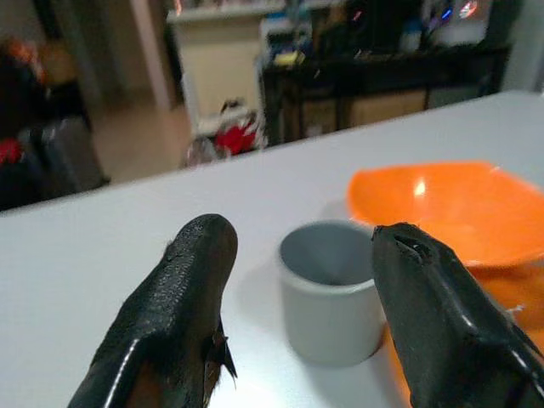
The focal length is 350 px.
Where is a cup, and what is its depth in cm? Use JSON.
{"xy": [329, 255], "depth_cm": 29.5}
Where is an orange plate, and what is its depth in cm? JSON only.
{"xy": [474, 207], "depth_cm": 38.0}
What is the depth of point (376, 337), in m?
0.261
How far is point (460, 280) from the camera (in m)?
0.066
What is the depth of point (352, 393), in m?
0.242
